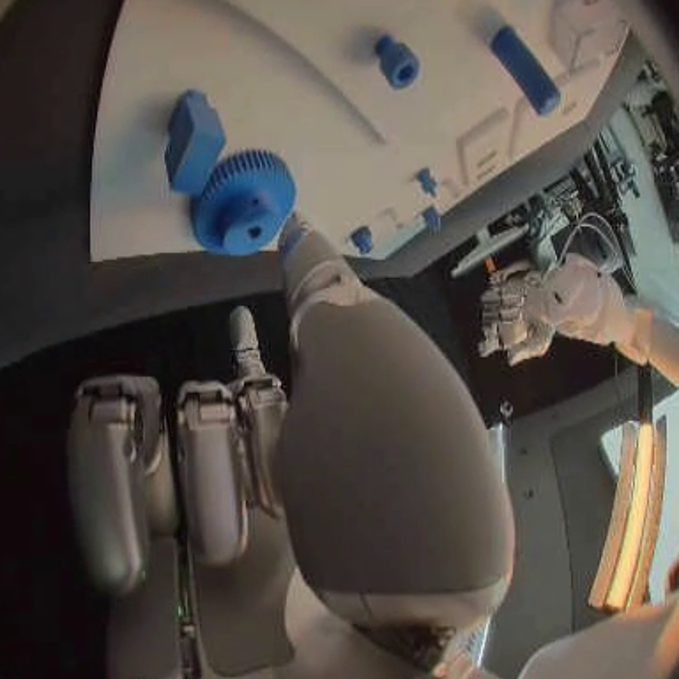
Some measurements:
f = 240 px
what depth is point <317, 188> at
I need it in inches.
around 6.0 inches
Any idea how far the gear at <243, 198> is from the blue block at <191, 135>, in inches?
around 2.0 inches
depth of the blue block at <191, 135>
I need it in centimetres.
around 5.1 centimetres
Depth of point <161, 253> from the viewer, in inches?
around 4.6 inches
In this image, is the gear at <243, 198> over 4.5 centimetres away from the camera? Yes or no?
yes
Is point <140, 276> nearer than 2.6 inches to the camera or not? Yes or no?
no
